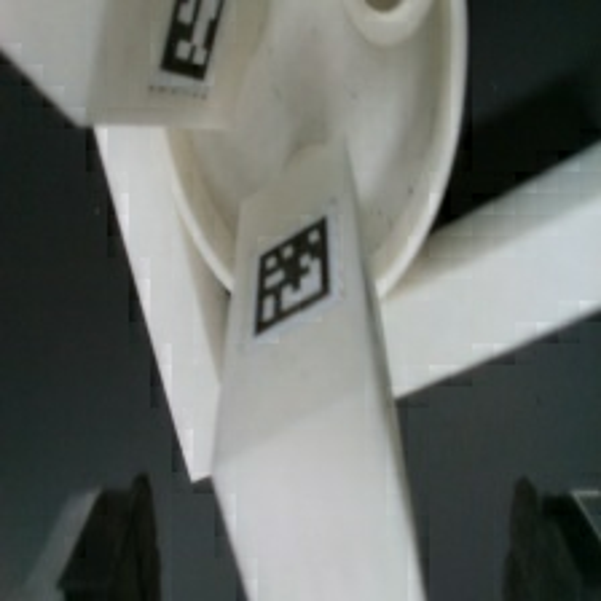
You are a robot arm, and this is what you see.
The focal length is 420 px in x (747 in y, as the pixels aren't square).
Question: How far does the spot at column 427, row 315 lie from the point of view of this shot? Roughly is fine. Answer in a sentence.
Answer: The distance from the camera to the spot at column 427, row 315 comes out to 146 mm.

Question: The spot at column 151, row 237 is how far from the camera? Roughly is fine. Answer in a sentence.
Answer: The range from the camera to the spot at column 151, row 237 is 150 mm.

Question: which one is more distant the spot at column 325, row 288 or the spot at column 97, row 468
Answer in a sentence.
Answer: As for the spot at column 325, row 288 and the spot at column 97, row 468, the farther away is the spot at column 97, row 468.

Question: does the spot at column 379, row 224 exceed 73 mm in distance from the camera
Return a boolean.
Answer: True

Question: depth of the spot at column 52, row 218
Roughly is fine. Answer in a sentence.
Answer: The distance between the lens and the spot at column 52, row 218 is 182 mm.

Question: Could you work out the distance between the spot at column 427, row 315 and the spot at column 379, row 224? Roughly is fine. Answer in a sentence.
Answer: Measured point to point, the spot at column 427, row 315 and the spot at column 379, row 224 are 29 mm apart.

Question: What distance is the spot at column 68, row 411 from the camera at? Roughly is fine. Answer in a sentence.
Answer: In this image, the depth of the spot at column 68, row 411 is roughly 198 mm.

